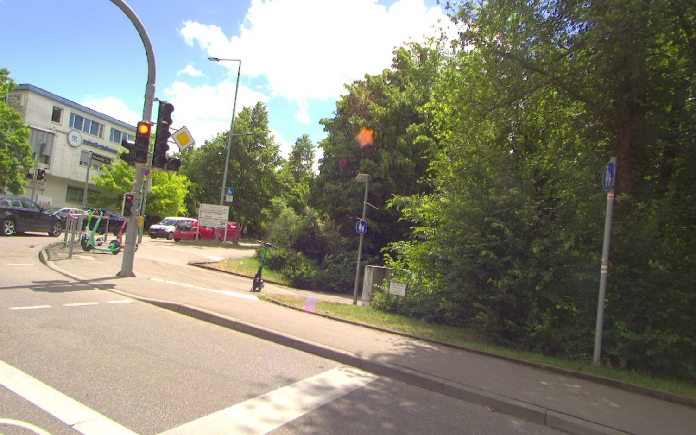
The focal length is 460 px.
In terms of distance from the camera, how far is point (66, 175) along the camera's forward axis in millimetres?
40082

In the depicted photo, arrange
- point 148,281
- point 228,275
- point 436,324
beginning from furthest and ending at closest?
point 228,275, point 436,324, point 148,281

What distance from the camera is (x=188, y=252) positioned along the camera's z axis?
734 inches

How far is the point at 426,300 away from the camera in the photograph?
39.7 feet

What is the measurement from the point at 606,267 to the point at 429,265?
5194mm

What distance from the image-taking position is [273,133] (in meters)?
28.7

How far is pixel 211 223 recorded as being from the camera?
24.4 m

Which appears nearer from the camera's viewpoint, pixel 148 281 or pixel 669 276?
pixel 669 276

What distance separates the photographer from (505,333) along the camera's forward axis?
8.20 metres

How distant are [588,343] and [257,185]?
20.9 meters

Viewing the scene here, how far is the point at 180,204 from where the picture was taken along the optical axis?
4498 centimetres

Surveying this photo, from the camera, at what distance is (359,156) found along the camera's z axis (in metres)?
24.1

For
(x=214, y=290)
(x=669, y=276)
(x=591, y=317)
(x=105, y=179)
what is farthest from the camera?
(x=105, y=179)

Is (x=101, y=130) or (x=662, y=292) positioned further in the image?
(x=101, y=130)

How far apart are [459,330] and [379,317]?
1.70 metres

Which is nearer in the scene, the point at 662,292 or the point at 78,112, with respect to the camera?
the point at 662,292

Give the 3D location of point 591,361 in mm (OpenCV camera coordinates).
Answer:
(4054, 2322, 7873)

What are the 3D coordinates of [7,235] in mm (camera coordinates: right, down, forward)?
(-11950, 602, 15302)

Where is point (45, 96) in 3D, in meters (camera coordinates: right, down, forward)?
(-25.70, -9.90, 37.55)

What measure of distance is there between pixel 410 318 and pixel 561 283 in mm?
4436

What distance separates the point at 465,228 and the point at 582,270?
2019 millimetres

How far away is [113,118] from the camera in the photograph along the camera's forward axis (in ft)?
145

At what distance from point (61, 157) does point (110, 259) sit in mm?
34199
